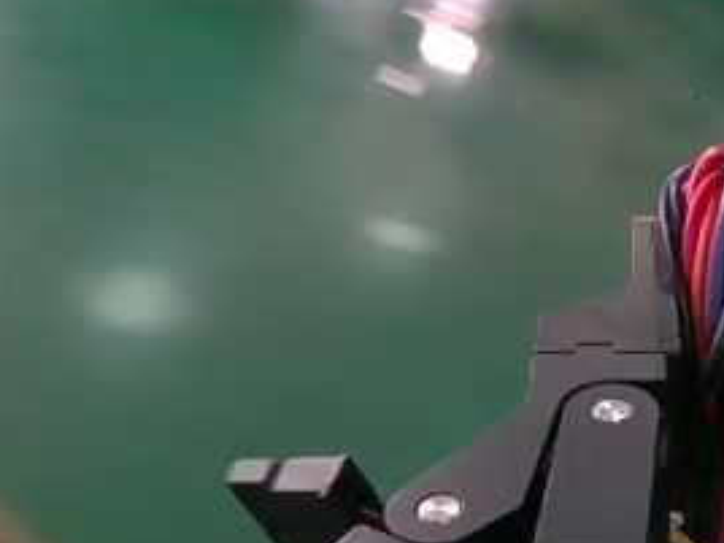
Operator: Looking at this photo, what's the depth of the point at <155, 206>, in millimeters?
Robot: Approximately 2331 mm.
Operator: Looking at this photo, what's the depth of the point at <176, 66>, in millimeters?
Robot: Approximately 2787 mm.
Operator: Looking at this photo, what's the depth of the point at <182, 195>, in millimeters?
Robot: Approximately 2385 mm.
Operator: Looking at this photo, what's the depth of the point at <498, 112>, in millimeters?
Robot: Approximately 2979 mm.
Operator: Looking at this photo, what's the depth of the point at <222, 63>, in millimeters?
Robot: Approximately 2858 mm.
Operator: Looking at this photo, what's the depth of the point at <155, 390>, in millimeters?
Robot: Approximately 1938 mm.
